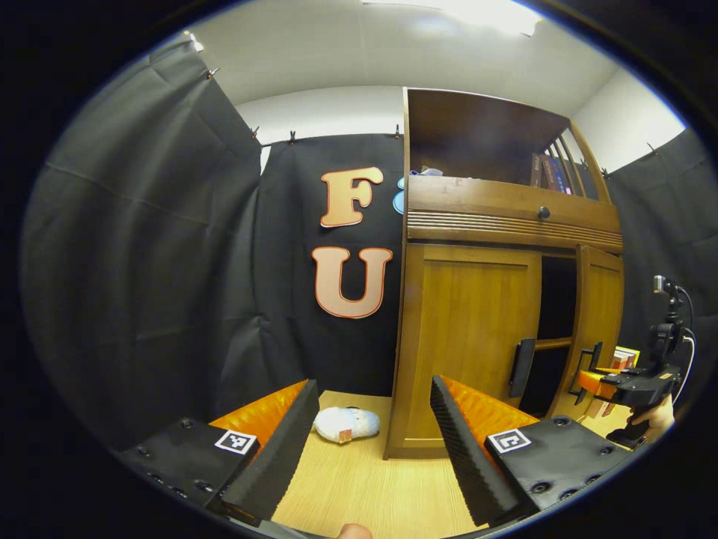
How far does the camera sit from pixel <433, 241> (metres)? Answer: 0.423 metres from the camera.
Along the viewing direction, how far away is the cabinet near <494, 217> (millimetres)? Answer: I'd estimate 402 millimetres.
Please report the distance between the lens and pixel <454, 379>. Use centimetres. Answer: I'd estimate 39.2 centimetres.
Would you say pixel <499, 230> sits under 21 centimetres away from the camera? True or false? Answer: false
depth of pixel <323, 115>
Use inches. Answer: About 45.9 inches from the camera.
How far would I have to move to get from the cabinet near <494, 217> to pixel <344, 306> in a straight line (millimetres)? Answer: Close to 727 millimetres.
